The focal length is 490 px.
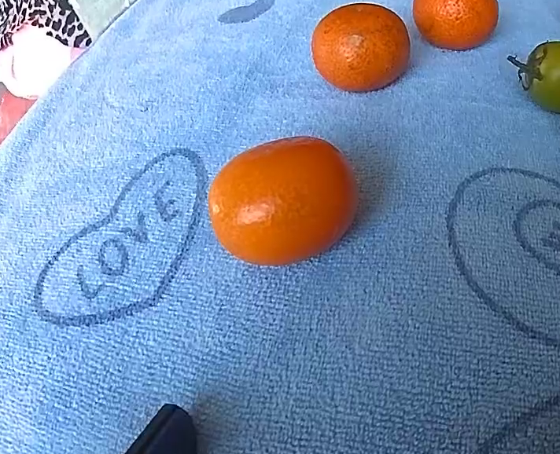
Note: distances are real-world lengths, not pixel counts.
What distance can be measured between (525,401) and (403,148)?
9.4 centimetres

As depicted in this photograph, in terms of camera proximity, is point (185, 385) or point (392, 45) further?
point (392, 45)

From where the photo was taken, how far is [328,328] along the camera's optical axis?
124mm

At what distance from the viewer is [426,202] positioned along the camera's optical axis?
143 millimetres

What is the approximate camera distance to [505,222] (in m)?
0.132

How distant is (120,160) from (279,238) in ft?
0.344

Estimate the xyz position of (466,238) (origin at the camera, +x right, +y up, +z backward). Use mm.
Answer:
(53, -3, -131)

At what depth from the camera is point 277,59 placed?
0.222 meters

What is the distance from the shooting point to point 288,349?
123mm

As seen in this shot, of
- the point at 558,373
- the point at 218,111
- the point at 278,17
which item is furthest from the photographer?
the point at 278,17

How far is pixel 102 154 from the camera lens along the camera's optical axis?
20.6 centimetres

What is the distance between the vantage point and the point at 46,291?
6.27 inches

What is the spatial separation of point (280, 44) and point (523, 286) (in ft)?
0.556

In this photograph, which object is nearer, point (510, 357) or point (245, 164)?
point (510, 357)

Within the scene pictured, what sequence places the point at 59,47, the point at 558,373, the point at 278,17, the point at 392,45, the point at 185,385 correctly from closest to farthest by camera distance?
the point at 558,373, the point at 185,385, the point at 392,45, the point at 278,17, the point at 59,47

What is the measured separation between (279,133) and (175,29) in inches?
5.75

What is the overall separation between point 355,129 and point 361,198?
3.4cm

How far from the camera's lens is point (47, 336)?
0.476 ft

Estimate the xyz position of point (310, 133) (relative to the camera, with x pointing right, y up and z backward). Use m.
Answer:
(0.010, 0.035, -0.178)

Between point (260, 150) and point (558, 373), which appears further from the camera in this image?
point (260, 150)

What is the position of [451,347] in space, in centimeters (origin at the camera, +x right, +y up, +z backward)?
(4.2, -3.0, -11.2)

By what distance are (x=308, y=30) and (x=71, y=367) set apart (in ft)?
0.626

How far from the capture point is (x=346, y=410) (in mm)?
108
